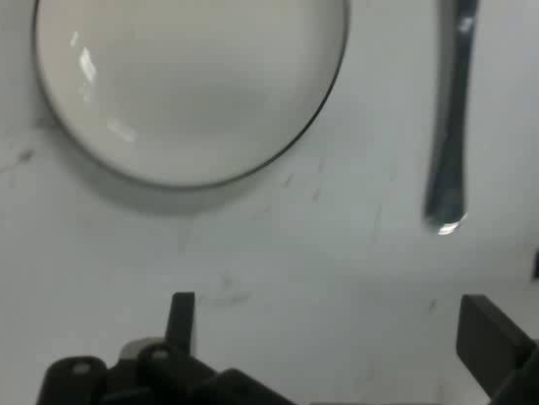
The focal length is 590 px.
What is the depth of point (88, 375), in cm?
11.7
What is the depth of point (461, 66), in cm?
33.9
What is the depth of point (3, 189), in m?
0.366
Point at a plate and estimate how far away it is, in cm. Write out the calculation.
Pixel: (187, 76)
Edge pixels: (39, 77), (335, 77)
Size in pixels = 335 − 39 = 296 px
Real size ≈ 17.1 cm
Distance from the camera = focal length × real size / size in pixels = 590 × 17.1 / 296 = 34.1 cm
